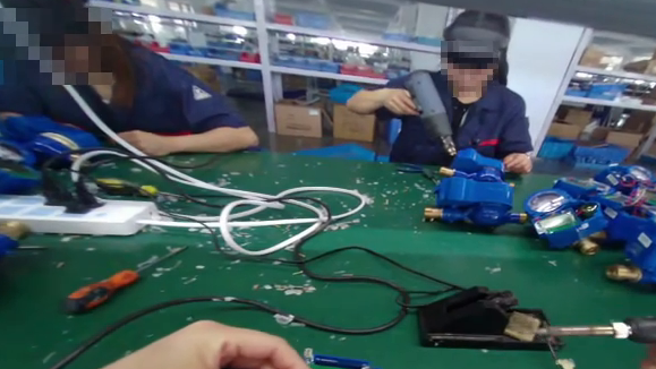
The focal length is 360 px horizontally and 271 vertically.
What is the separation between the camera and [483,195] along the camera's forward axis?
64.2 centimetres

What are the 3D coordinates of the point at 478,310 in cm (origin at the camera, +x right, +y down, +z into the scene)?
(15.3, 17.0, 32.6)

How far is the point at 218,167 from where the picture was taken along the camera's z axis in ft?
3.312

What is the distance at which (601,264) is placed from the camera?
0.515 meters

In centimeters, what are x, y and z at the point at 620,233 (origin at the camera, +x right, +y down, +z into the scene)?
(49.8, 9.9, 52.3)

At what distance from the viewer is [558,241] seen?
1.766 ft

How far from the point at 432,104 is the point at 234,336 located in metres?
0.961

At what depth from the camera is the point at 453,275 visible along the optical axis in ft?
1.550

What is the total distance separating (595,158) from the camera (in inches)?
169.50

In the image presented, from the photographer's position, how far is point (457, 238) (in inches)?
24.03

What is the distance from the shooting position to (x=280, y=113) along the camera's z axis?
4640 millimetres

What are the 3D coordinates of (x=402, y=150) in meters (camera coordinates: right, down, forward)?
(0.287, -0.165, 1.416)

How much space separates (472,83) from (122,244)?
1.045m

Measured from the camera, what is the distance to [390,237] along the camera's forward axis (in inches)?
23.81

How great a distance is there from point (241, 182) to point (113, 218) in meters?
0.315
